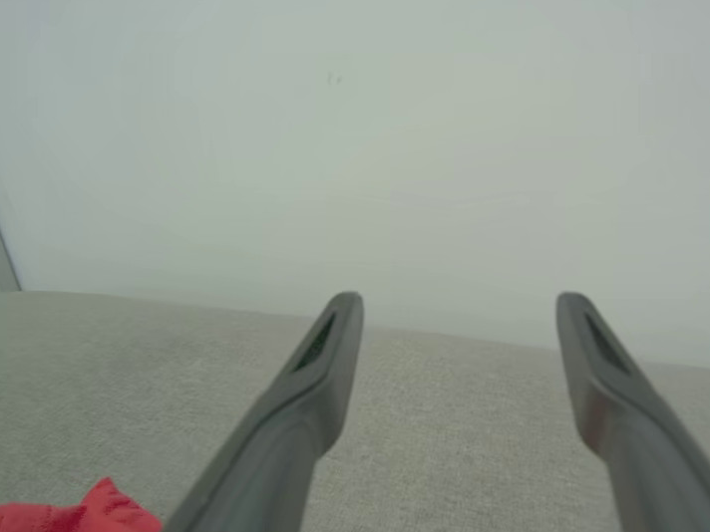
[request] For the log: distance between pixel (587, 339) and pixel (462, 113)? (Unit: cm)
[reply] 53.3 centimetres
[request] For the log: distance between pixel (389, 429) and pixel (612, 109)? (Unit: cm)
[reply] 41.8 centimetres
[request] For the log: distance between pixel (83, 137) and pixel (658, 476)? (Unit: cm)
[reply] 91.3 centimetres
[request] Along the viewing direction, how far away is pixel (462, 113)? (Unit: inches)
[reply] 22.5 inches
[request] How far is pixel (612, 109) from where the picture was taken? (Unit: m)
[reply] 0.500 metres
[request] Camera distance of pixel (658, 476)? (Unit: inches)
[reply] 2.3 inches
